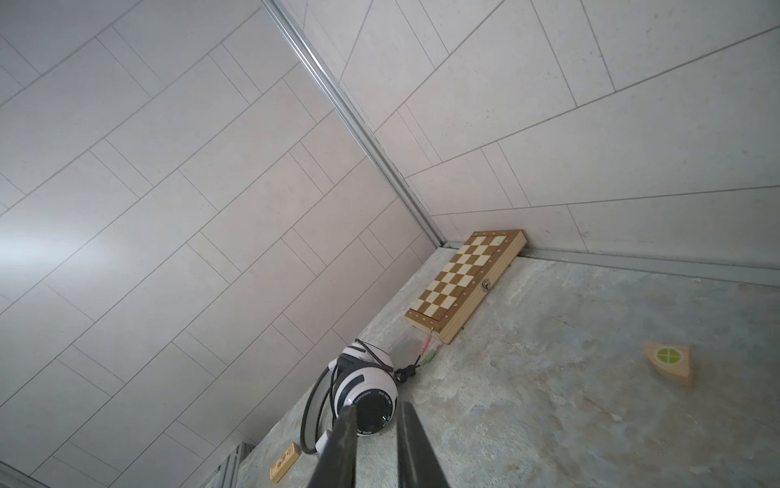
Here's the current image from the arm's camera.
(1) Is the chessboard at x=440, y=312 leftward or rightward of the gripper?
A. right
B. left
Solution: A. right
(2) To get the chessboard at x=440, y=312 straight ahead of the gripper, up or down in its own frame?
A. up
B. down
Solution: B. down
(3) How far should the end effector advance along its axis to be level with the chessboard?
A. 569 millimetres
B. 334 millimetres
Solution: B. 334 millimetres
